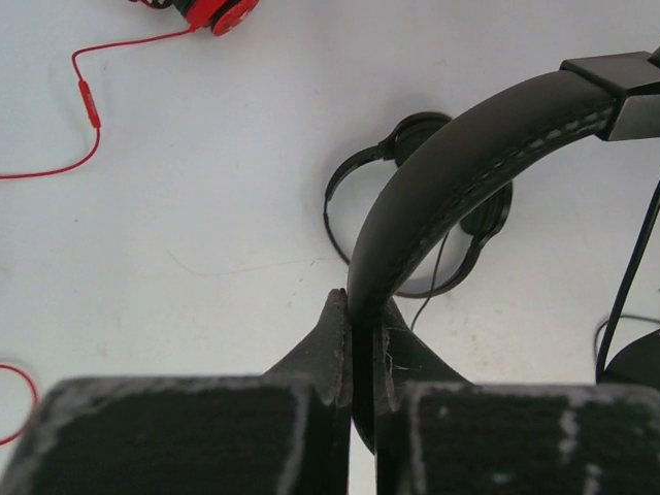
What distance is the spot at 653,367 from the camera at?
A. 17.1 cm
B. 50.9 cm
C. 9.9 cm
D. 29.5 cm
A

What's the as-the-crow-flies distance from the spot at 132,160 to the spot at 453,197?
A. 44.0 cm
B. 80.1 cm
A

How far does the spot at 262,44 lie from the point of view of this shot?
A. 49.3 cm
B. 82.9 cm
A

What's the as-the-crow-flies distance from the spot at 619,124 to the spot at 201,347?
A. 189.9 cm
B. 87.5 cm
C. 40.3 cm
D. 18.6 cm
C

